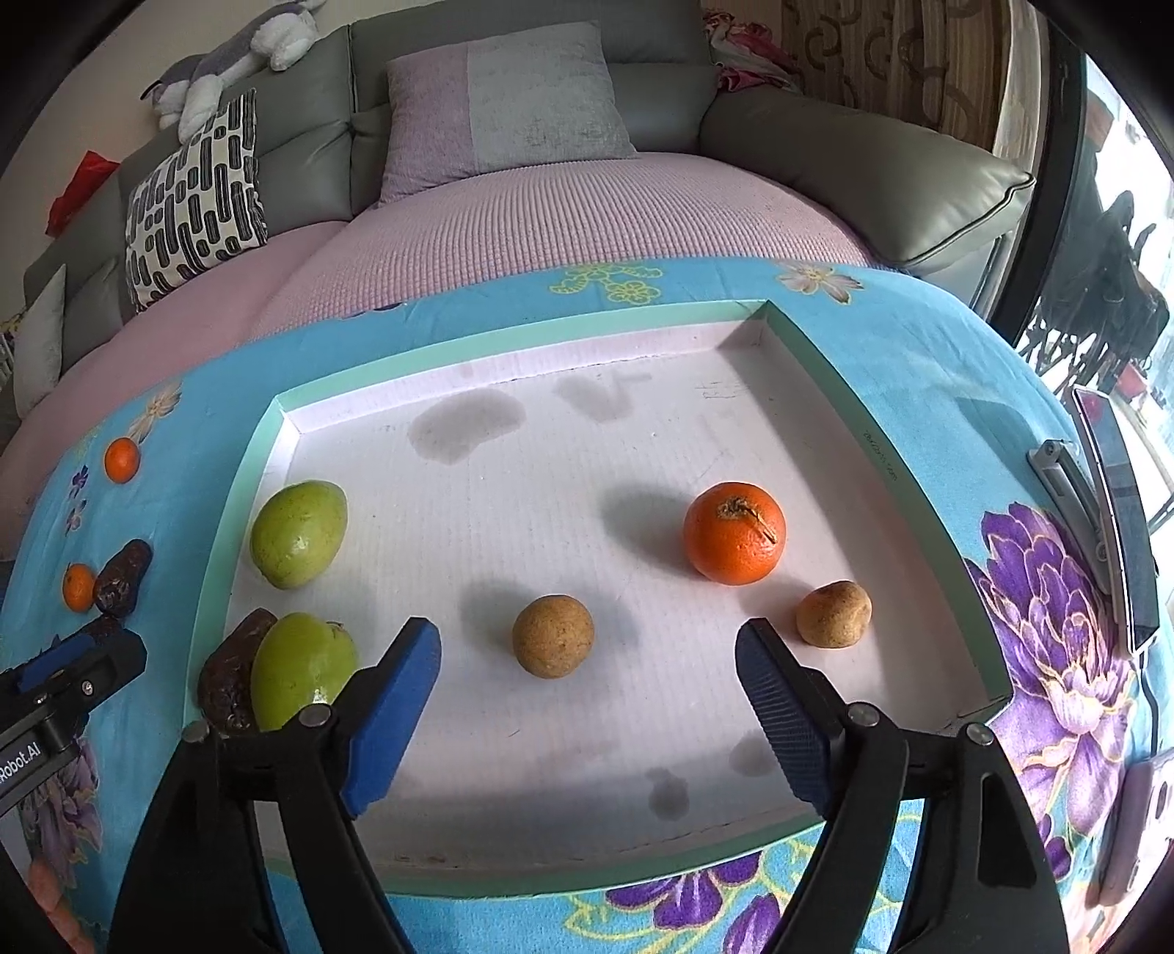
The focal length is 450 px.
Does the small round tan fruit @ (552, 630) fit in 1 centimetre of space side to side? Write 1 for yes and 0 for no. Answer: 0
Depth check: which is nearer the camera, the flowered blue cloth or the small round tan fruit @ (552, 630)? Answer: The small round tan fruit
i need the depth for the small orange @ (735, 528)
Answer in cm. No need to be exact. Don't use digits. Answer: Thirteen centimetres
